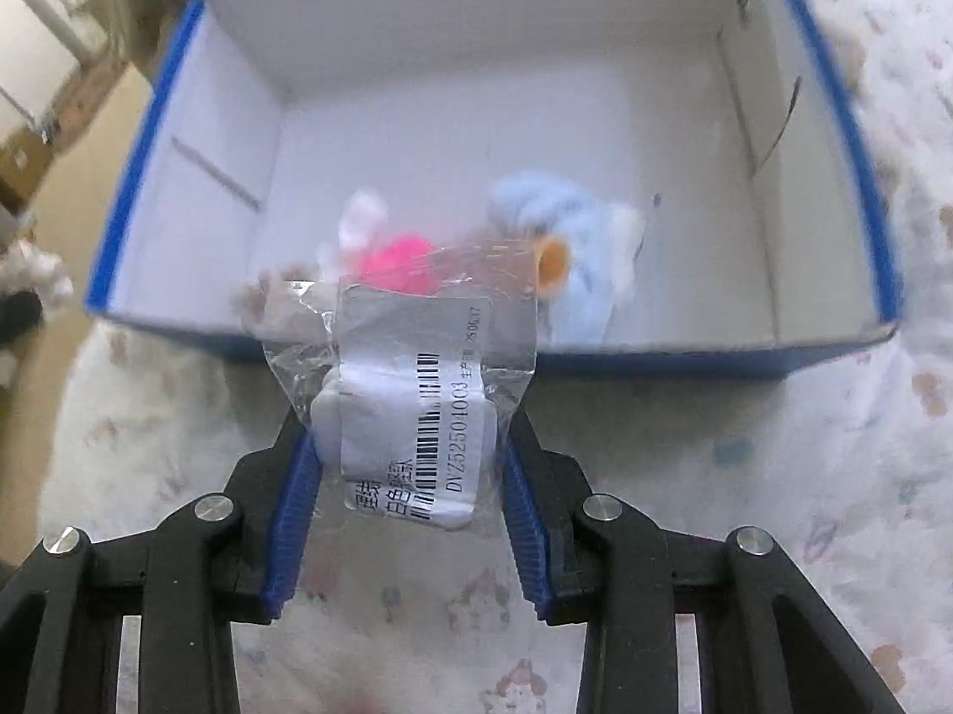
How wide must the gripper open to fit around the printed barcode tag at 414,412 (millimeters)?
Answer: approximately 33 millimeters
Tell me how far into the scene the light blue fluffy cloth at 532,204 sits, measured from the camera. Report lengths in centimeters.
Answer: approximately 23.6 centimeters
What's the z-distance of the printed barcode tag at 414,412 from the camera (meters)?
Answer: approximately 0.105 meters
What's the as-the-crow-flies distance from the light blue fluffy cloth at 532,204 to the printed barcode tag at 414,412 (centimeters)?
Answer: approximately 15.6 centimeters
